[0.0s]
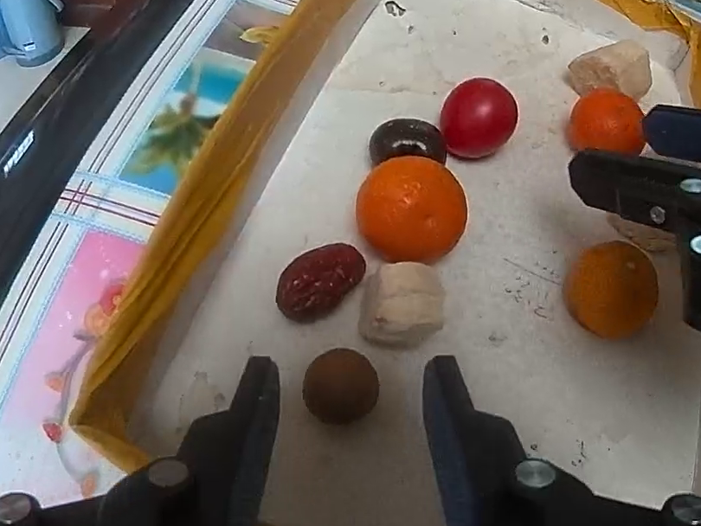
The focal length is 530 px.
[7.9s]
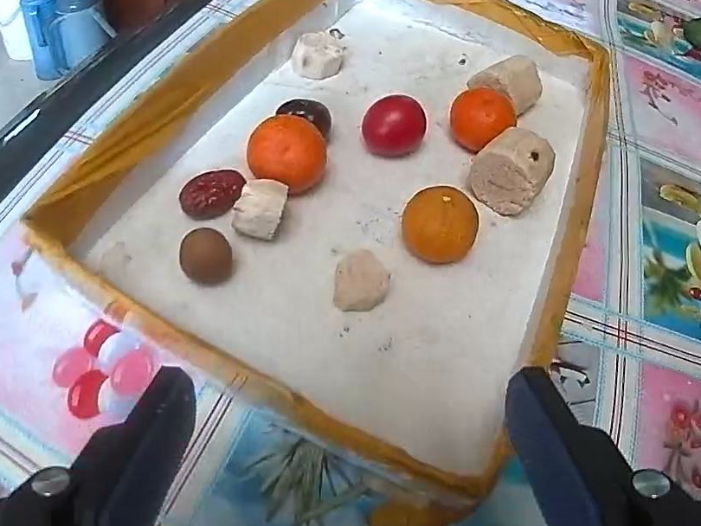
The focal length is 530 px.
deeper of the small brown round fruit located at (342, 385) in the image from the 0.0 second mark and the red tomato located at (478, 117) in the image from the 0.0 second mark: the red tomato
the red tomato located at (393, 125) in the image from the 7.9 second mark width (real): 0.033 meters
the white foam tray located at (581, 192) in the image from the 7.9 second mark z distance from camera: 0.226 meters
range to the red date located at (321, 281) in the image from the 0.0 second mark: 0.157 meters
